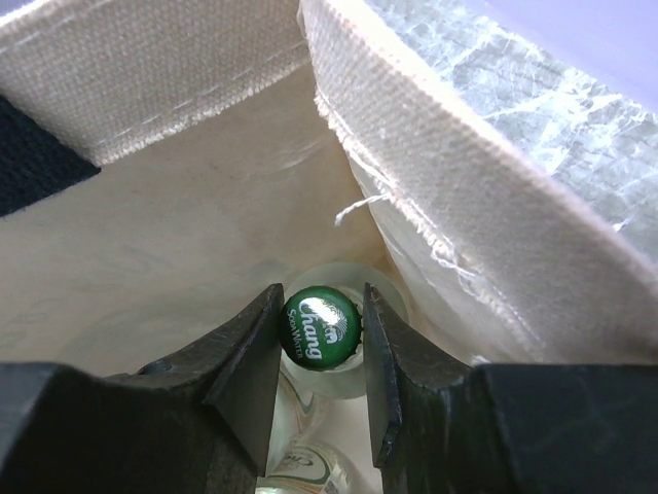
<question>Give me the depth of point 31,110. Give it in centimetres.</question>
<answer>6 centimetres</answer>
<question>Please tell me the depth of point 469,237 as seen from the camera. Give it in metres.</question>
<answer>0.05 metres</answer>
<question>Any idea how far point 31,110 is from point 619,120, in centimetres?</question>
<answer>35 centimetres</answer>
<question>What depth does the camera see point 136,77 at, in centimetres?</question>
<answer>6 centimetres</answer>
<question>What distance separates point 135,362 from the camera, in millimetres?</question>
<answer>194 millimetres</answer>
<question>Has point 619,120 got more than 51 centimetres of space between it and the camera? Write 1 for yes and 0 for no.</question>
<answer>0</answer>
